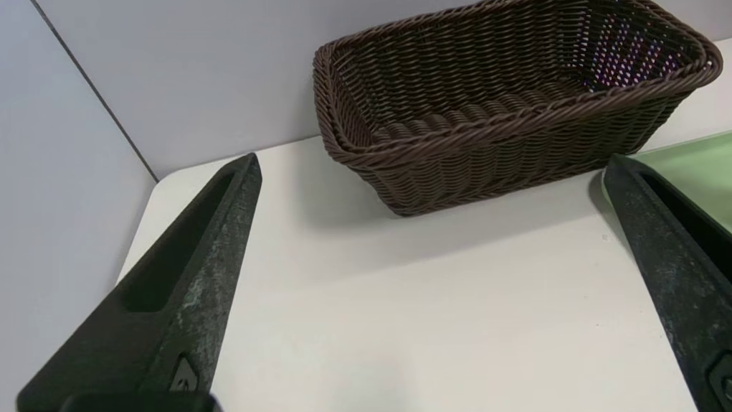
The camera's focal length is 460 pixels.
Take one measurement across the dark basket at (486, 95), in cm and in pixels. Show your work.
Actual size ≈ 29.2 cm
Edges: (323, 137), (714, 46)
Size in the image = √((714 − 323)² + (137 − 46)²) = 401 px
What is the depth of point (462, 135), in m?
0.308
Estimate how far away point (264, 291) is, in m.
0.373
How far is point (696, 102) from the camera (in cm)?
44.3
